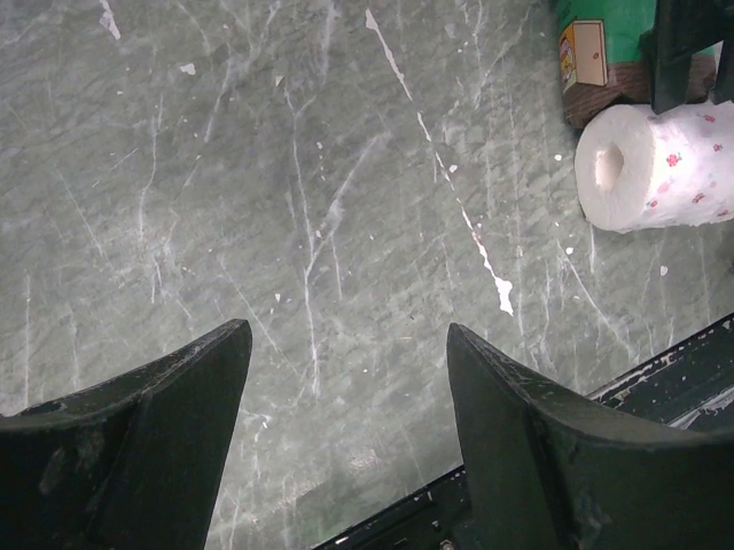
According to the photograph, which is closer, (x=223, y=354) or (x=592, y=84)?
(x=223, y=354)

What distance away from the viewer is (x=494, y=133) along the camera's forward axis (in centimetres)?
44.2

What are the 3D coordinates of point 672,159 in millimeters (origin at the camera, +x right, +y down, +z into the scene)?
(244, -94, 354)

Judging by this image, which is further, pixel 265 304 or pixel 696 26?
pixel 265 304

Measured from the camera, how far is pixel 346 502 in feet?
1.292

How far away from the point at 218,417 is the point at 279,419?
0.287 metres

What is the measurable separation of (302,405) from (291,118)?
260 millimetres

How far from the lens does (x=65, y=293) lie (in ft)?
1.226

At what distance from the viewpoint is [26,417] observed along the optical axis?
75 millimetres

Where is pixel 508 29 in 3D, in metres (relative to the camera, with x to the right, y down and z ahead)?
(0.146, -0.254, 0.454)

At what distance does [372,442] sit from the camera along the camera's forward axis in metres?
0.401

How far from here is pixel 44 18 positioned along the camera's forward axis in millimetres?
389

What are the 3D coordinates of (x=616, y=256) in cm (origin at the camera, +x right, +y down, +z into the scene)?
(25.3, -2.2, 45.1)

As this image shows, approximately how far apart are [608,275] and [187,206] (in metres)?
0.408

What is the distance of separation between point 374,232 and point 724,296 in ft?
1.233

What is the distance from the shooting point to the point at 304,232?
407 mm

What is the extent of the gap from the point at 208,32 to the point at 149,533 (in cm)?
43.7

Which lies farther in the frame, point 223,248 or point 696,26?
point 223,248

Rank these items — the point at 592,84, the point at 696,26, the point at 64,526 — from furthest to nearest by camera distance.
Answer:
the point at 592,84 > the point at 696,26 > the point at 64,526

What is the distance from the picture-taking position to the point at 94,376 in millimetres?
372

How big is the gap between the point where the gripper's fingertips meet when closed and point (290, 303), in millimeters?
260

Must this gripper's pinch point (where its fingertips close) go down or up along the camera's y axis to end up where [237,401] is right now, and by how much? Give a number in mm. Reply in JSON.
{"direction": "down", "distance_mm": 19}

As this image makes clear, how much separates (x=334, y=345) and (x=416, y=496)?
156 millimetres

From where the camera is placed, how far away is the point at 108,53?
0.394 m

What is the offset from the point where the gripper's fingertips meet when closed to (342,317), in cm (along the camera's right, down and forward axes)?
(-2.2, 1.7, 25.7)

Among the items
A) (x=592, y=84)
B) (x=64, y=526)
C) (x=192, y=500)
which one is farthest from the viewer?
(x=592, y=84)

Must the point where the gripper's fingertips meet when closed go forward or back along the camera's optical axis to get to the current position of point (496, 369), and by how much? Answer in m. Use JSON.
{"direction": "back", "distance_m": 0.051}
